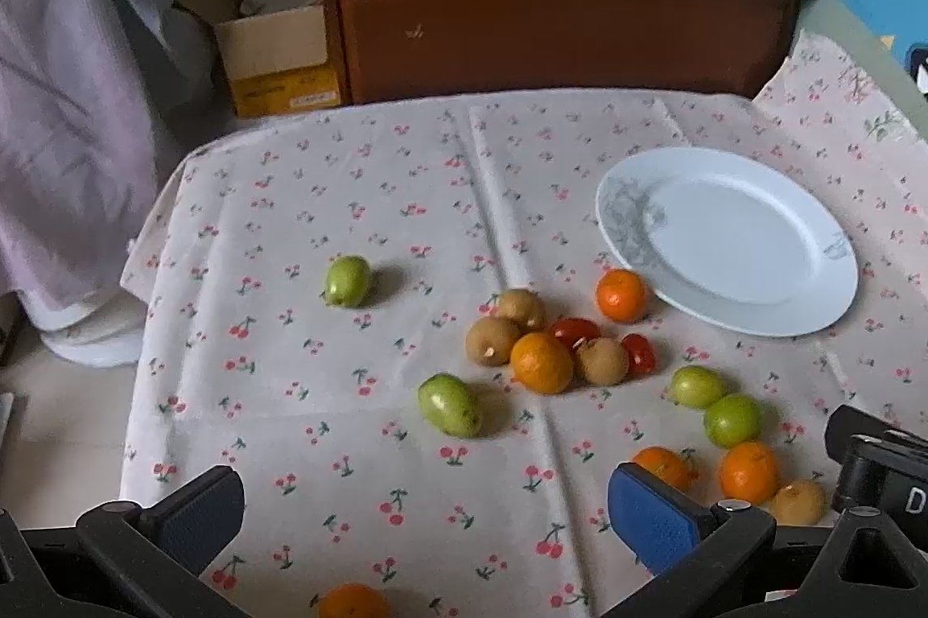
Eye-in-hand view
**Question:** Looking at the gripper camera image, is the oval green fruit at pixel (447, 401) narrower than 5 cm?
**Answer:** Yes

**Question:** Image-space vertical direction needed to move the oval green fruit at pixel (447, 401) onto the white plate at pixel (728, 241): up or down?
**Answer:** Up

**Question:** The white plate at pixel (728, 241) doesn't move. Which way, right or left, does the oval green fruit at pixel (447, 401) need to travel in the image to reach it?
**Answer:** Right

